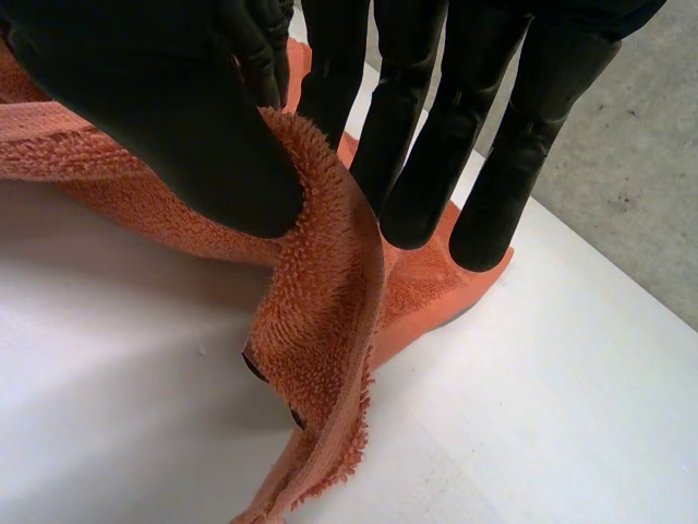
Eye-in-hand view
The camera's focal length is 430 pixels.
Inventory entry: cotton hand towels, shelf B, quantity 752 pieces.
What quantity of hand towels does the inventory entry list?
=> The entry lists 752 pieces.
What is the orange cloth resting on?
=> A white surface
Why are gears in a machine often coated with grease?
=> Grease reduces friction and wear between the gear teeth.
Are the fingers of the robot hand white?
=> No, they are black.
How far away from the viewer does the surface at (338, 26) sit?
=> Depth: 5.2 inches.
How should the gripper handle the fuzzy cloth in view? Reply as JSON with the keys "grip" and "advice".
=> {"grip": "gentle pinch", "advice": "Hold it by an edge and lift slowly so the loops do not snag."}
